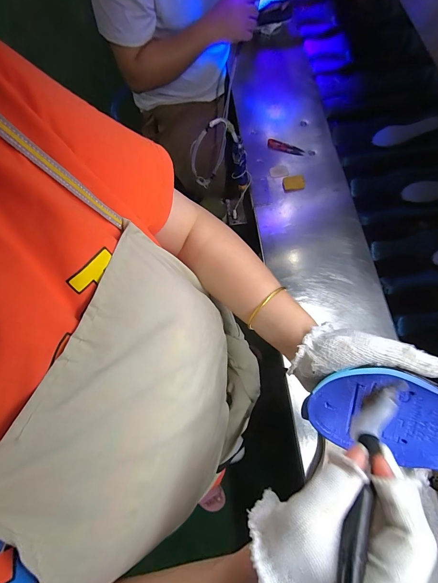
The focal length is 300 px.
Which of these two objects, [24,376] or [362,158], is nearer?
[24,376]

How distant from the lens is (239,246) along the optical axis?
34.0cm

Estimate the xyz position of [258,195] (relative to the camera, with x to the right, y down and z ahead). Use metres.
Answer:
(0.103, -0.242, 0.763)

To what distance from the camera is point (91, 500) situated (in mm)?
176

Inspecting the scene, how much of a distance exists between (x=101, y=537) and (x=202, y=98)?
114.0 cm

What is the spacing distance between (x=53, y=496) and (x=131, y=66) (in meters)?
0.968

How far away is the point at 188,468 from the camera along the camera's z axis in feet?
0.823

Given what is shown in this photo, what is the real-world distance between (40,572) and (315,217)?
2.431 feet

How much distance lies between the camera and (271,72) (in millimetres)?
921

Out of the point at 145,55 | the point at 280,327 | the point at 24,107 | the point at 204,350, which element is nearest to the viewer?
the point at 24,107

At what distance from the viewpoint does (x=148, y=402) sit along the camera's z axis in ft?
0.710

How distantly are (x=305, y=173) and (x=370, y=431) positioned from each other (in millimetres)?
702

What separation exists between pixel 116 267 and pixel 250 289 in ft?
0.529

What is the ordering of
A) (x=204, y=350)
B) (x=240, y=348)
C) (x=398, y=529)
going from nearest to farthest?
(x=398, y=529) → (x=204, y=350) → (x=240, y=348)

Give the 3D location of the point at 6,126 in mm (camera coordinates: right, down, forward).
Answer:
(-114, -88, 171)

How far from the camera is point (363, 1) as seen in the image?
1.088 meters

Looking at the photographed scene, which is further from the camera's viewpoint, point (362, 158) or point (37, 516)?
point (362, 158)

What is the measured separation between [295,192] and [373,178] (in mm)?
240

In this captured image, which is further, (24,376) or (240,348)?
(240,348)

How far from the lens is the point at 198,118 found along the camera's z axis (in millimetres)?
1063

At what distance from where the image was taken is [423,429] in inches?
9.27

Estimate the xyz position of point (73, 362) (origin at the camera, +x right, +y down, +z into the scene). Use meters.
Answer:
(-0.085, 0.042, 0.176)

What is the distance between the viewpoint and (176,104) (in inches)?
40.53
